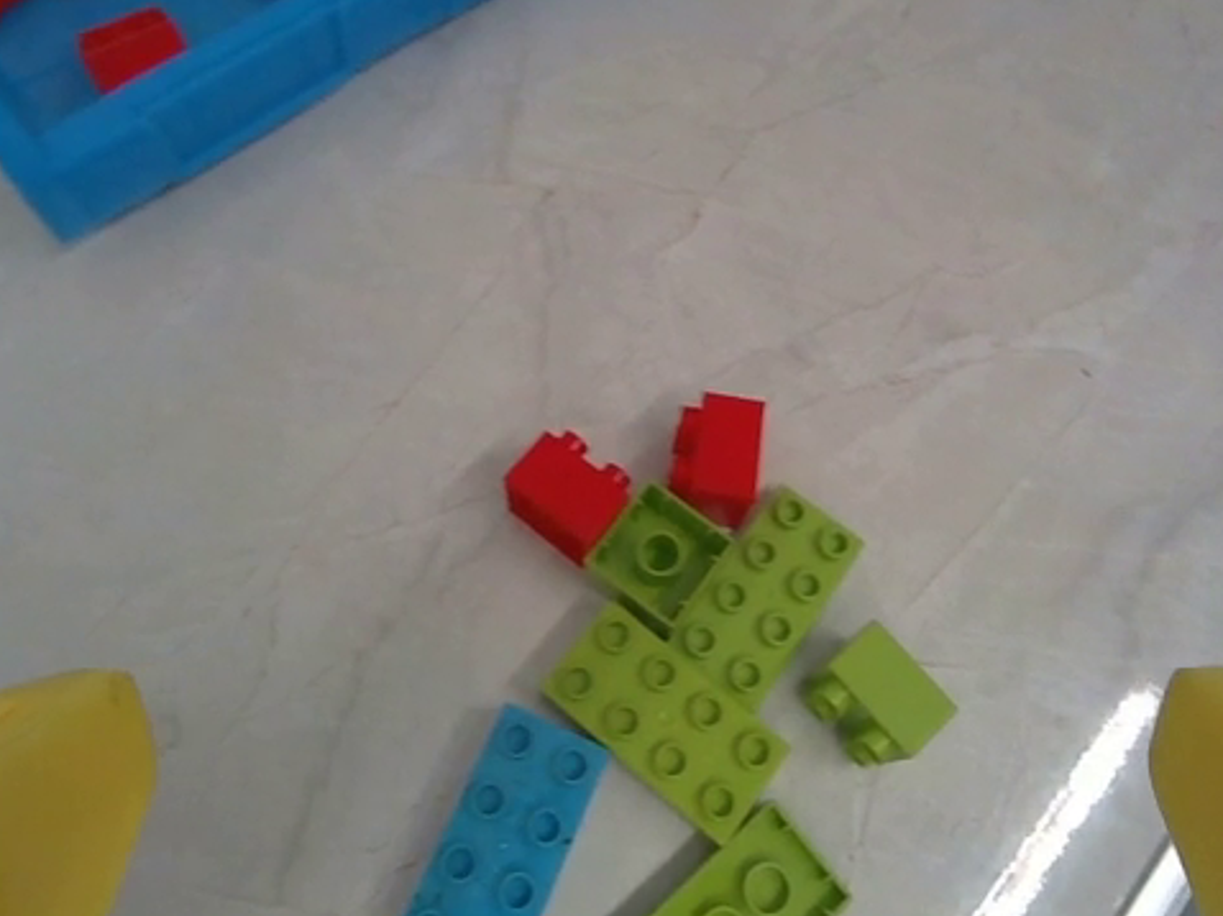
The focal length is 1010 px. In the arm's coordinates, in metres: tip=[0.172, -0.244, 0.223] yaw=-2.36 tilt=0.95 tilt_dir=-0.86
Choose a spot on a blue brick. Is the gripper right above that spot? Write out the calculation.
Blue brick: pixel (512, 827)
Going straight down, the gripper lands at: (579, 826)
Gap right in the picture ≈ -0.016 m
Gap up in the picture ≈ -0.001 m
Picture right, in the arm's axes = (cos(yaw), sin(yaw)) = (cos(-2.36), sin(-2.36)) = (-0.710, -0.704)
Picture up, in the arm's axes = (-sin(yaw), cos(yaw)) = (0.704, -0.710)
Move = gap right × picture right + gap up × picture up = -0.016 × (-0.710, -0.704) + (-0.001) × (0.704, -0.710) = (0.011, 0.012) m
Target = tip + move = (0.172, -0.244) + (0.011, 0.012) = (0.183, -0.232) m
Distance to move = √(0.011² + 0.012²) = 0.016 m
Lined up (within 0.02 m)? 0.016 < 0.02, so yes
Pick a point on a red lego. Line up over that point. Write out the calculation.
Red lego: pixel (569, 500)
Going straight down, the gripper lands at: (579, 826)
Gap right in the picture ≈ -0.005 m
Gap up in the picture ≈ 0.083 m
Picture right, in the arm's axes = (cos(yaw), sin(yaw)) = (cos(-2.36), sin(-2.36)) = (-0.710, -0.704)
Picture up, in the arm's axes = (-sin(yaw), cos(yaw)) = (0.704, -0.710)
Move = gap right × picture right + gap up × picture up = -0.005 × (-0.710, -0.704) + 0.083 × (0.704, -0.710) = (0.062, -0.055) m
Target = tip + move = (0.172, -0.244) + (0.062, -0.055) = (0.234, -0.299) m
Distance to move = √(0.062² + (-0.055)²) = 0.083 m
Already lined up (within 0.02 m)? 0.083 ≥ 0.02, so no
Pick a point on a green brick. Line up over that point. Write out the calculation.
Green brick: pixel (704, 756)
Going straight down, the gripper lands at: (579, 826)
Gap right in the picture ≈ 0.033 m
Gap up in the picture ≈ 0.016 m
Picture right, in the arm's axes = (cos(yaw), sin(yaw)) = (cos(-2.36), sin(-2.36)) = (-0.710, -0.704)
Picture up, in the arm's axes = (-sin(yaw), cos(yaw)) = (0.704, -0.710)
Move = gap right × picture right + gap up × picture up = 0.033 × (-0.710, -0.704) + 0.016 × (0.704, -0.710) = (-0.012, -0.035) m
Target = tip + move = (0.172, -0.244) + (-0.012, -0.035) = (0.160, -0.279) m
Distance to move = √((-0.012)² + (-0.035)²) = 0.037 m
Already lined up (within 0.02 m)? 0.037 ≥ 0.02, so no
